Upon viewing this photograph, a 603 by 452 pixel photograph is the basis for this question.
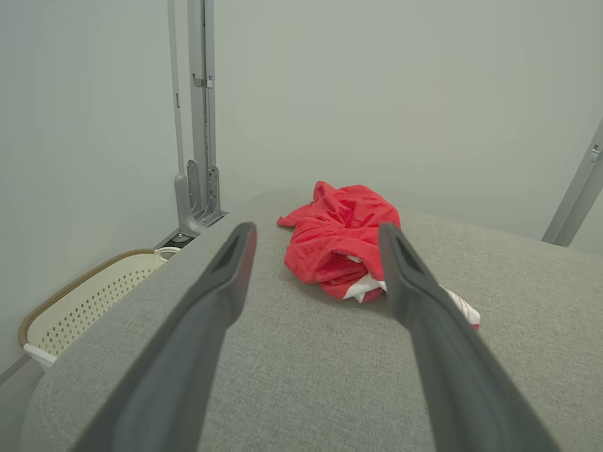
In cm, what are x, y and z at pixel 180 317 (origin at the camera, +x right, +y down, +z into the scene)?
(-2.8, 2.1, 7.1)

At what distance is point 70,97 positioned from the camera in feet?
1.66

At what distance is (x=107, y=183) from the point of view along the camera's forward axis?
62.9 cm

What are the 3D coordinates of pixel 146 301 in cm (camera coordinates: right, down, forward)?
(-15.4, 7.5, 30.8)

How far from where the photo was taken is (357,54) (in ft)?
2.35

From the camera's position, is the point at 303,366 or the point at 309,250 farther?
the point at 309,250

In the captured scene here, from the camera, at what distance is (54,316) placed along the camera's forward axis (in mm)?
550

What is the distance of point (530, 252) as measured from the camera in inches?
17.64

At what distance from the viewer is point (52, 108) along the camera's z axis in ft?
1.58

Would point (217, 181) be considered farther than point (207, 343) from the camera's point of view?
Yes

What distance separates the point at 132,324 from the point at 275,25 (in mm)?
758

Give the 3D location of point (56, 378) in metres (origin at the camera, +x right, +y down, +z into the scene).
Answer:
(-0.188, 0.117, 0.233)

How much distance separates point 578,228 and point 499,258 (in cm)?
52.8

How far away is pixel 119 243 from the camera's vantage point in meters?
0.70

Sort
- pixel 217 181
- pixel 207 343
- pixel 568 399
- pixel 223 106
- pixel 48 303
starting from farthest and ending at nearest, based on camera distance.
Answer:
pixel 217 181
pixel 223 106
pixel 48 303
pixel 568 399
pixel 207 343

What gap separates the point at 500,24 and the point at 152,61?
2.473ft

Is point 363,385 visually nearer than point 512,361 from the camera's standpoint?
Yes

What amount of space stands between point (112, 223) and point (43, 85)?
29.9 centimetres

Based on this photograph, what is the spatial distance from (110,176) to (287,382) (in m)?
0.59

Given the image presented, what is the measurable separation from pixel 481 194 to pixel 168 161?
81.7cm

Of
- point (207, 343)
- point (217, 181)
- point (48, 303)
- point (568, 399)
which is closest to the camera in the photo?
point (207, 343)

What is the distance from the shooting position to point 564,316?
12.64 inches

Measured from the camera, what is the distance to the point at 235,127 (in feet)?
2.96
